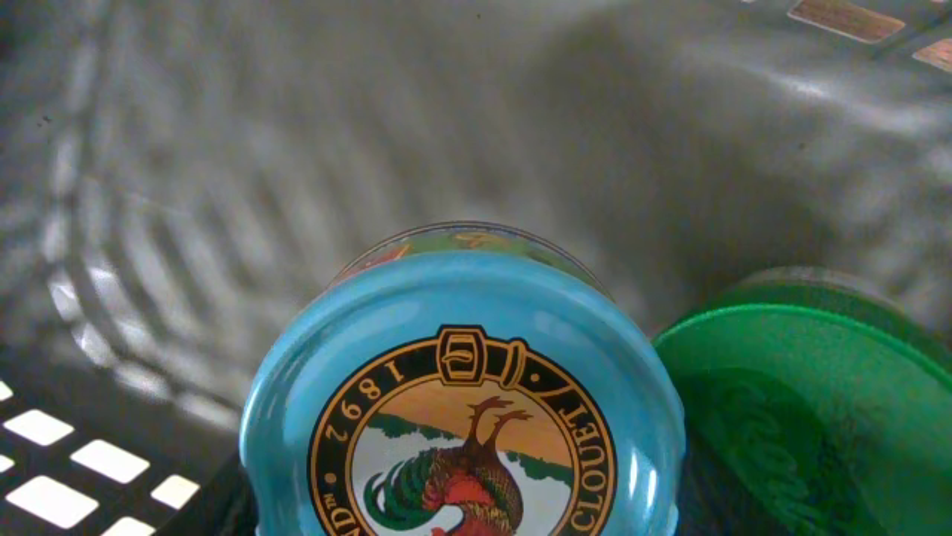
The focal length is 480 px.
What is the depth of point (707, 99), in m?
0.164
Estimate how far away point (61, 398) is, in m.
0.214
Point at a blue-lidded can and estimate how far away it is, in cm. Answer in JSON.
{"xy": [464, 402], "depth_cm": 7.4}
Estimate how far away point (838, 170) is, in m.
0.161
